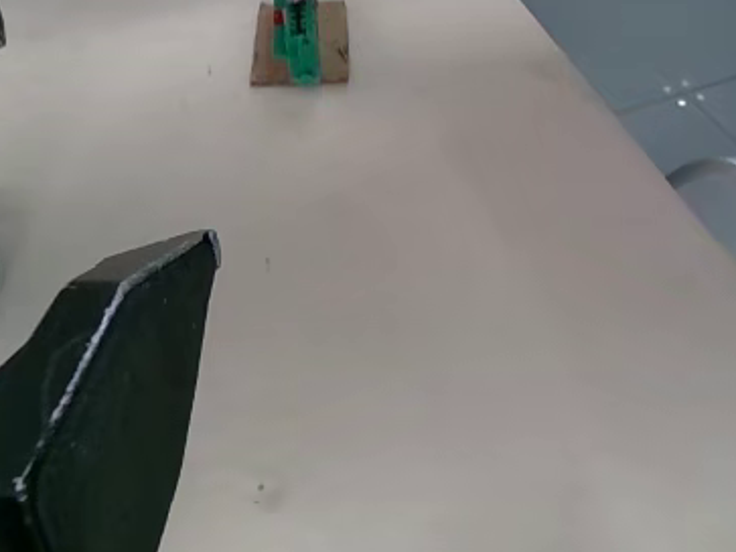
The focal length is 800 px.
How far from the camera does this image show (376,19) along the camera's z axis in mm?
245

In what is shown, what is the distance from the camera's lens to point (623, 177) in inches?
7.82

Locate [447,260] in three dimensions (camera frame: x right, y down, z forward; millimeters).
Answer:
(18, -4, 183)

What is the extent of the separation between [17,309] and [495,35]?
0.501 feet

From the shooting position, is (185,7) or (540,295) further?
(185,7)

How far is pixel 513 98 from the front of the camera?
0.721 feet

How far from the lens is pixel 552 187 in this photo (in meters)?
0.20

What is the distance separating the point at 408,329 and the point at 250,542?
5.3 centimetres

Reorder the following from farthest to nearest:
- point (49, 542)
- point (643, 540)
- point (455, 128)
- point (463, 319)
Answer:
point (455, 128), point (463, 319), point (643, 540), point (49, 542)

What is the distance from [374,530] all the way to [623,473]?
0.156ft

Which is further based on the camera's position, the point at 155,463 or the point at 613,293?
the point at 613,293

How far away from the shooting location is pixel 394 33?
0.789ft

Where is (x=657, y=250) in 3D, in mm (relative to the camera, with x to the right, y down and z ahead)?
(68, -6, 183)

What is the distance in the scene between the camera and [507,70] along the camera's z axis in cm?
22.8

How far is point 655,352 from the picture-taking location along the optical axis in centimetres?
16.6

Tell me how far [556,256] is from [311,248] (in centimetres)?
5.7

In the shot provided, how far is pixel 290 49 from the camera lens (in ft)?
0.72

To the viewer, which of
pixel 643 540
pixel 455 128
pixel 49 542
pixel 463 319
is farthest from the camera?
pixel 455 128

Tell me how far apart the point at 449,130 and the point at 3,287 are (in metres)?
0.11

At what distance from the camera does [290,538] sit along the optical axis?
5.68 inches

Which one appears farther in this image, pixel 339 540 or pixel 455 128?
pixel 455 128

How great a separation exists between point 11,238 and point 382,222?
0.09 meters

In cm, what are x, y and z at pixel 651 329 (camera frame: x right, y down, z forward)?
(6.1, 1.2, 17.0)
